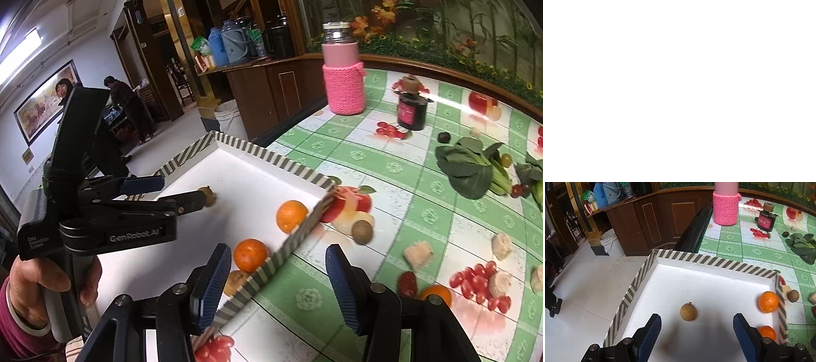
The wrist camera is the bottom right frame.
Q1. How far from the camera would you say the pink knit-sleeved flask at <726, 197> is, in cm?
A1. 27.7 cm

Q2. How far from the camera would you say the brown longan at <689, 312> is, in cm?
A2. 16.1 cm

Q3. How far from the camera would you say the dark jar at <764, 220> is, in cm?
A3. 31.3 cm

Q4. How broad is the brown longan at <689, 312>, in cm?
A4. 2.3 cm

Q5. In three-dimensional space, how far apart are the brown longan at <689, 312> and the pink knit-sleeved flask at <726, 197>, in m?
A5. 0.303 m

